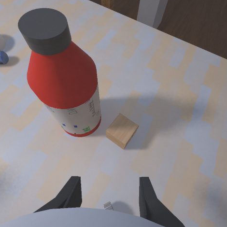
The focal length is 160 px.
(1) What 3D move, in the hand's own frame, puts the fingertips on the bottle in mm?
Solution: It's 40 mm left, 71 mm up and 39 mm forward.
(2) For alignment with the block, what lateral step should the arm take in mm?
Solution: Just about 3 mm right.
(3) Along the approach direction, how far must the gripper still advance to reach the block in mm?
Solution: About 115 mm along the axis.
